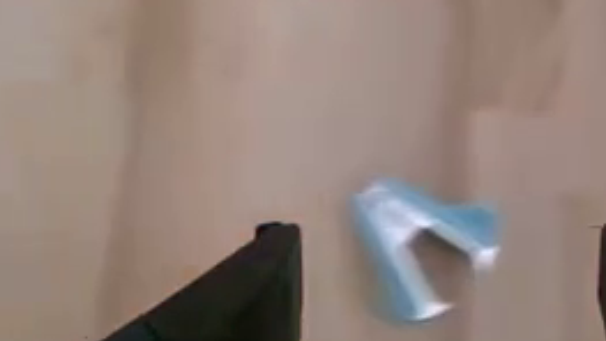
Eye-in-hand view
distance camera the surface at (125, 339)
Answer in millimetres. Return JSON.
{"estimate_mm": 73}
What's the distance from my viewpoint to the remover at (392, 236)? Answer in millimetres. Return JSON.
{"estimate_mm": 280}
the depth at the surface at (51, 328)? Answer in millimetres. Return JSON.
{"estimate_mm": 266}
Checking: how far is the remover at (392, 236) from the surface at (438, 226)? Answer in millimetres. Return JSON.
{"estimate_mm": 19}
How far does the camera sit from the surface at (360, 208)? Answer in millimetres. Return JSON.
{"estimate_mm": 291}
